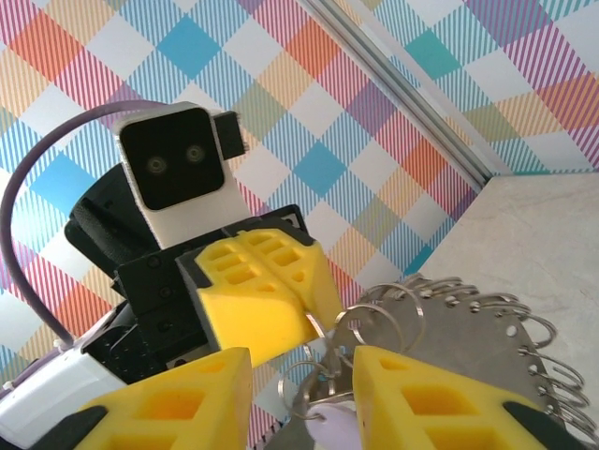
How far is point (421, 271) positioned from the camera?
774 millimetres

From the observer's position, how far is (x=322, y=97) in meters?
0.769

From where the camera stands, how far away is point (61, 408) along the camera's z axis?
0.324 meters

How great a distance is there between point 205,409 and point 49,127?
770 mm

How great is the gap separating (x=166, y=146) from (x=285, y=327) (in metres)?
0.102

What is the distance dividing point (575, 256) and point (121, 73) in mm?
809

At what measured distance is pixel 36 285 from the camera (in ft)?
2.248

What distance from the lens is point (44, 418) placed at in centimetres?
33.3

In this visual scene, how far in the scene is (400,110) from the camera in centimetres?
80.9

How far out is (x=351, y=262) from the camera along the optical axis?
0.819 meters

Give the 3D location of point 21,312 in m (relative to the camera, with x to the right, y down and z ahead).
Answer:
(-0.515, 0.162, 0.684)

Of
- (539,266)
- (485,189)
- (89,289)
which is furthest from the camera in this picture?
(485,189)

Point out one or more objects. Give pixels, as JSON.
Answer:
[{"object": "lilac key", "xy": [337, 433]}]

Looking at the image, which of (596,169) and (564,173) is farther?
(564,173)

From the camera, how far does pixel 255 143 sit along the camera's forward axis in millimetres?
748

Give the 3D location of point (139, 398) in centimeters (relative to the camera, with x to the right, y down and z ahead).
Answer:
(-2.9, 3.2, 6.7)

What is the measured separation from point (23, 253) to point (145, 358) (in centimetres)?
56.8

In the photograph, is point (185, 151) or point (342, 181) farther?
point (342, 181)
